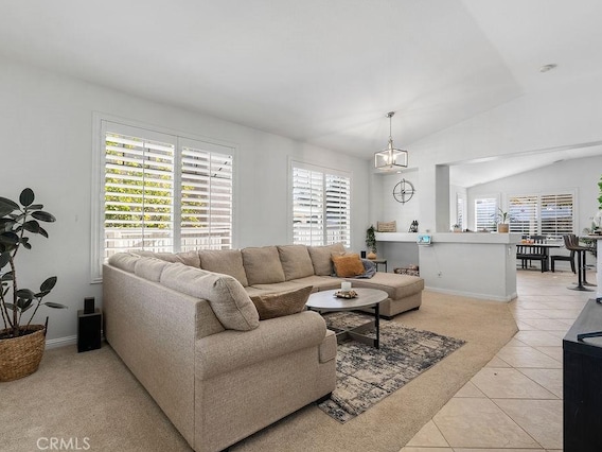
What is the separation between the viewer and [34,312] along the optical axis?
284cm

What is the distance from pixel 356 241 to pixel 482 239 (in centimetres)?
230

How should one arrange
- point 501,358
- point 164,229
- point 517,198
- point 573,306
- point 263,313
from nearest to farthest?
1. point 263,313
2. point 501,358
3. point 164,229
4. point 573,306
5. point 517,198

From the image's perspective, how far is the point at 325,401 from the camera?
215 centimetres

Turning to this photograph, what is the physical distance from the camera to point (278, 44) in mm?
3124

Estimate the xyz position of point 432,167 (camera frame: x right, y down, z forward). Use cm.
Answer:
(245, -110, 592)

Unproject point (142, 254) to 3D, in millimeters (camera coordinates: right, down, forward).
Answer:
(-1709, 302, 3365)

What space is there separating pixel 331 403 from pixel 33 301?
2973 mm

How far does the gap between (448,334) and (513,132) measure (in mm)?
3581

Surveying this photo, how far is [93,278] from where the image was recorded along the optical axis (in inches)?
130

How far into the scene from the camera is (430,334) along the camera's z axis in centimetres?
348

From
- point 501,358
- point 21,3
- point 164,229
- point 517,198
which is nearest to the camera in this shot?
point 21,3

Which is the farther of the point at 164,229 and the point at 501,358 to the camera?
the point at 164,229

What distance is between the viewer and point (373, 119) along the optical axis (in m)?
5.17

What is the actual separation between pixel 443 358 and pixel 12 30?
4.60 meters

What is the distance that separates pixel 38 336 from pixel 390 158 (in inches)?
176

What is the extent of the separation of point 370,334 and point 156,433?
88.0 inches

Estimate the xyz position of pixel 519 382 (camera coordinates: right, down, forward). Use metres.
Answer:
(1.68, 1.20, 2.46)

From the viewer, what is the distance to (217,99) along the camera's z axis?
3899 mm

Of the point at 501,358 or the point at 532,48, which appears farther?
the point at 532,48

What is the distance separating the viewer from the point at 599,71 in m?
4.36

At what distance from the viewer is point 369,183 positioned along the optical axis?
7025 mm

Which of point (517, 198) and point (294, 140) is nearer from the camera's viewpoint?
point (294, 140)
